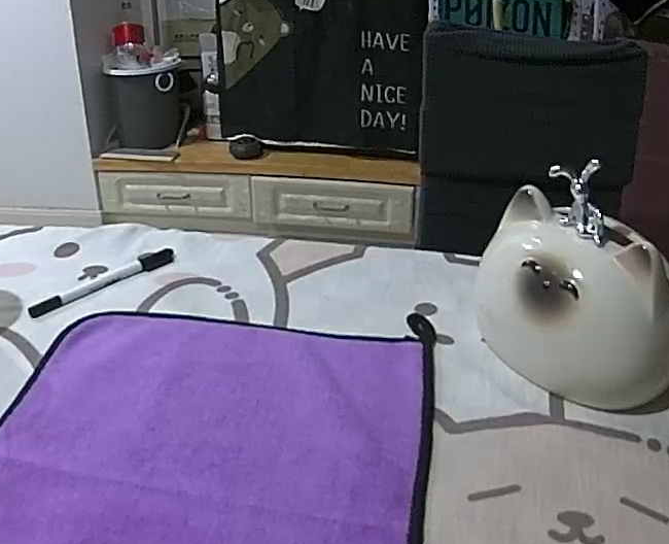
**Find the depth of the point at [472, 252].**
136.7 cm.

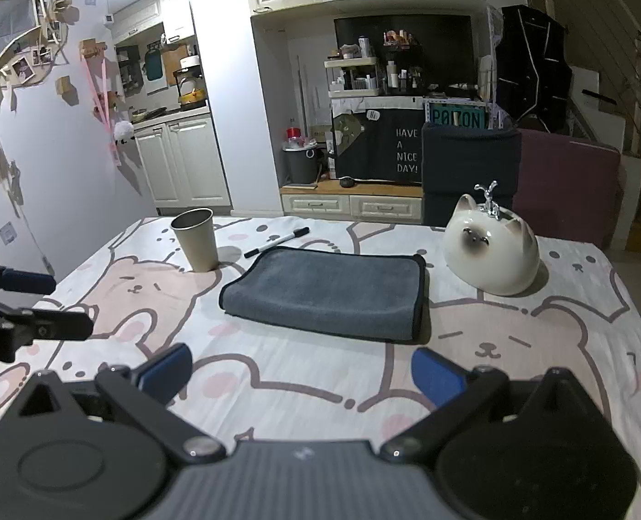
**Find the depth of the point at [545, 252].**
55.5 cm.

